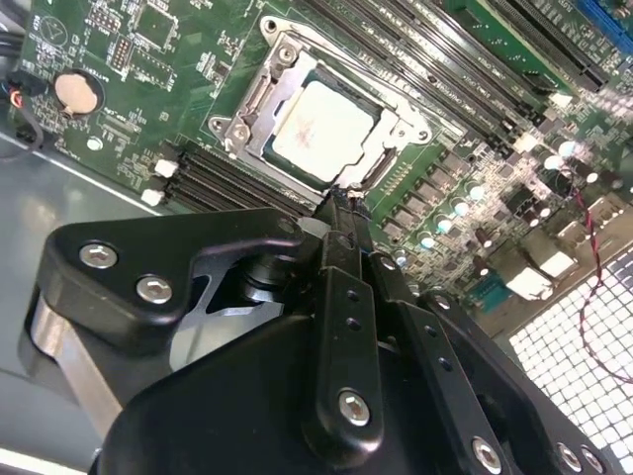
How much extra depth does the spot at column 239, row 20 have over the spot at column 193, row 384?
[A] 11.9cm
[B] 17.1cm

A

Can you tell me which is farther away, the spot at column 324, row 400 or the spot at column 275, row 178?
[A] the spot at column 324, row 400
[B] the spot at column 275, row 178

B

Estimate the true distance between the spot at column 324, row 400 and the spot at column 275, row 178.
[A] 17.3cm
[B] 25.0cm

A

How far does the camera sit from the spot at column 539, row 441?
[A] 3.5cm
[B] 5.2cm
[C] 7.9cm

C

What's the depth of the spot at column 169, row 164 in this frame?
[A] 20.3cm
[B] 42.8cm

A

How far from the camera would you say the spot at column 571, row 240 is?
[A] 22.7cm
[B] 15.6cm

A

